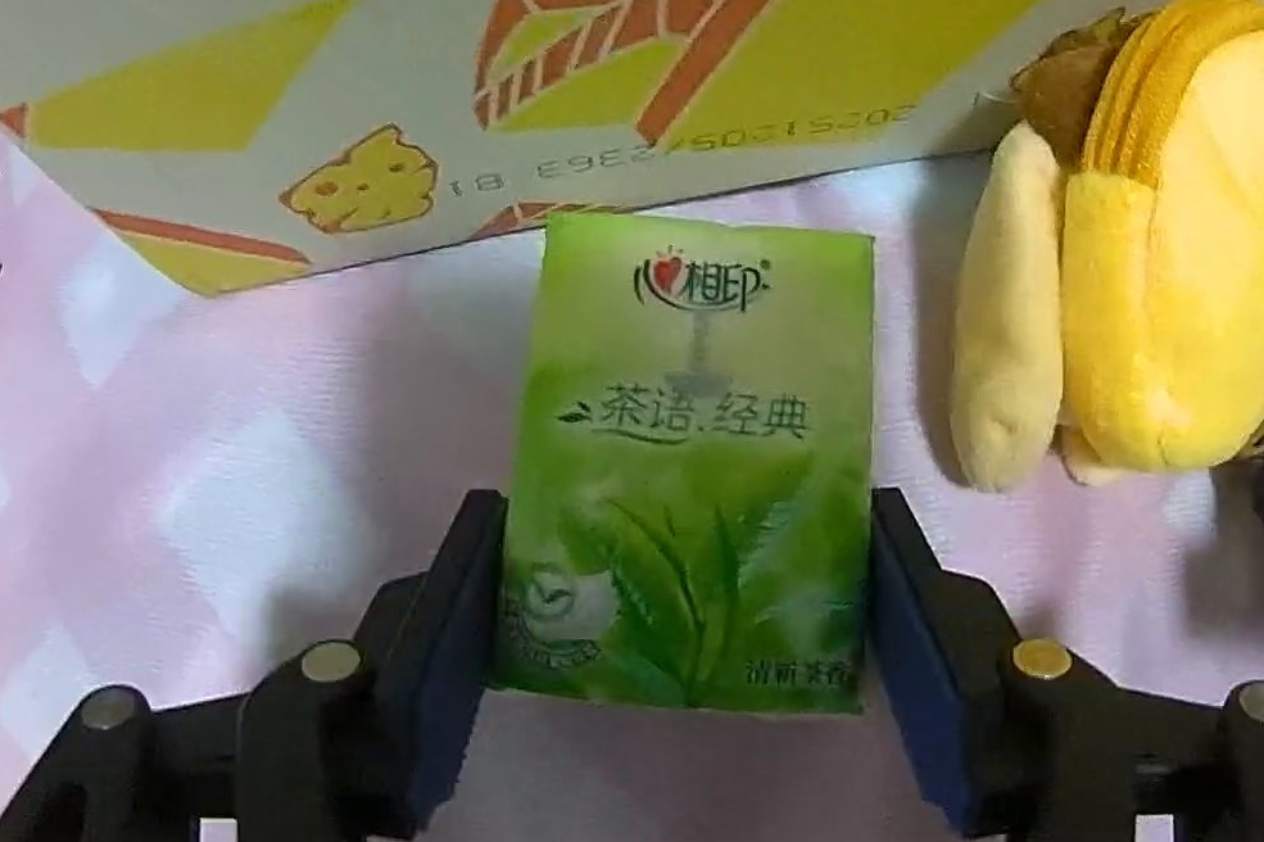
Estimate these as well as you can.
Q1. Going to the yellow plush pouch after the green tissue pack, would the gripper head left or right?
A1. Right.

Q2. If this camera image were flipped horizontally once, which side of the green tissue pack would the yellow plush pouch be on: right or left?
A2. Left.

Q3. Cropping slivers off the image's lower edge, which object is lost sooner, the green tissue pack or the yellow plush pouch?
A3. The green tissue pack.

